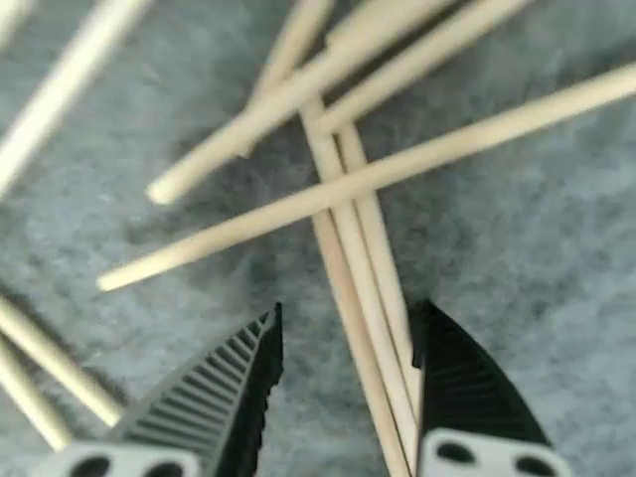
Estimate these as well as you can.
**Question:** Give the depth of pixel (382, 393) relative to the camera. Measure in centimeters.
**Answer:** 13.2 centimeters from the camera.

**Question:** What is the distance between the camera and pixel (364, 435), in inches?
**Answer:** I'd say 5.6 inches.

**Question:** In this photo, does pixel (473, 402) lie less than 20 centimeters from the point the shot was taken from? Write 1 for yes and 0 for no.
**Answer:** 1

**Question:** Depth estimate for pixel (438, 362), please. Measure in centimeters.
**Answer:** 9.8 centimeters, roughly.

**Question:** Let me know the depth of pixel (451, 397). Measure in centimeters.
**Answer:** Close to 8.7 centimeters.

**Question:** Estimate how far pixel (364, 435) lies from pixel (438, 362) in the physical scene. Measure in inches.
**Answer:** Just about 2.3 inches.

